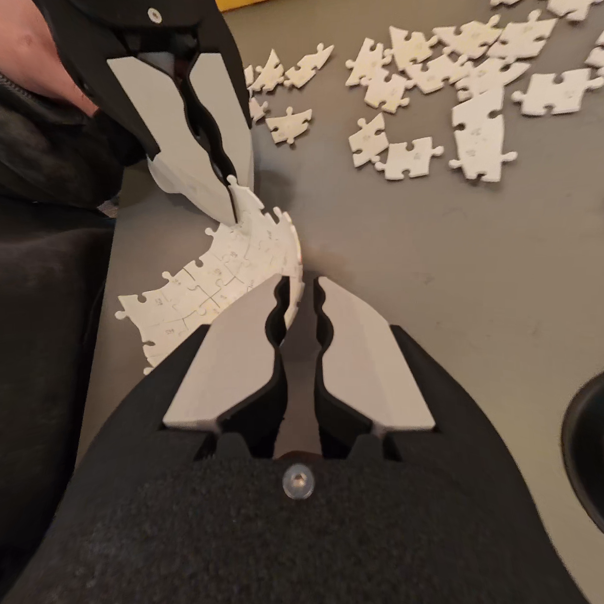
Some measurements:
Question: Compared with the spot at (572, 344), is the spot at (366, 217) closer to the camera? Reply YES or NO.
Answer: NO

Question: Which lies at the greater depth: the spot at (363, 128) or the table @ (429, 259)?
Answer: the spot at (363, 128)

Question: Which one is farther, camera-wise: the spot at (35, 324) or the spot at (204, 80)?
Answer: the spot at (35, 324)

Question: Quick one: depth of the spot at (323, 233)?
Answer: 186mm

